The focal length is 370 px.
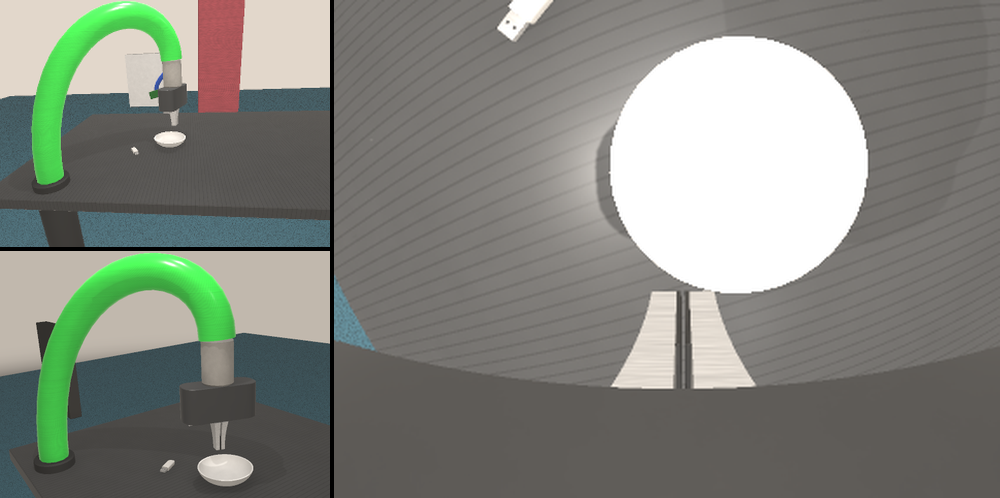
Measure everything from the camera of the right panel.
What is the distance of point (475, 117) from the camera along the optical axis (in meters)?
0.165

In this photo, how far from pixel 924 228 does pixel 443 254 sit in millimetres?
284

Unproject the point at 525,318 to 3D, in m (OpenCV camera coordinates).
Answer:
(-0.084, 0.042, 0.206)

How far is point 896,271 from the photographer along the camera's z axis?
0.182 meters

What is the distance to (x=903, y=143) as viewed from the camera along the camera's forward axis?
0.156 metres

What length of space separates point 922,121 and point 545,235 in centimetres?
21.0

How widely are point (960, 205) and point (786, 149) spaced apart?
11.9 centimetres

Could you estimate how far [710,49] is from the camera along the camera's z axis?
126 mm

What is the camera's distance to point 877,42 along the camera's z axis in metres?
0.139

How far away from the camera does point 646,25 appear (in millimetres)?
146

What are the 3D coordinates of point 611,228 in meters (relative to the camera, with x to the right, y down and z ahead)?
(-0.028, -0.010, 0.182)

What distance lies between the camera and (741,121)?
15.6cm

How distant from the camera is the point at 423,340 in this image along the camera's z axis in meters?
0.222

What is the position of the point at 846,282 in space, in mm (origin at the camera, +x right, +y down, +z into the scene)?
(99, 19, 186)

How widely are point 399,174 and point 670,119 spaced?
16.7 centimetres

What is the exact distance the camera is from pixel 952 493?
0.056 ft
